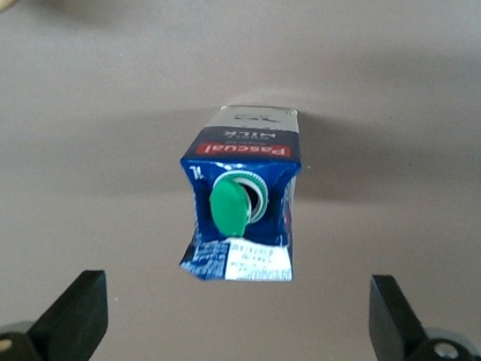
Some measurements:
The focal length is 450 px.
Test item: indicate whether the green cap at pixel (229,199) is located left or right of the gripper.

Left

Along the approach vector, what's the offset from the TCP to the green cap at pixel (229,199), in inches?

3.3 inches

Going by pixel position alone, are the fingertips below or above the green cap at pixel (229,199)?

Below

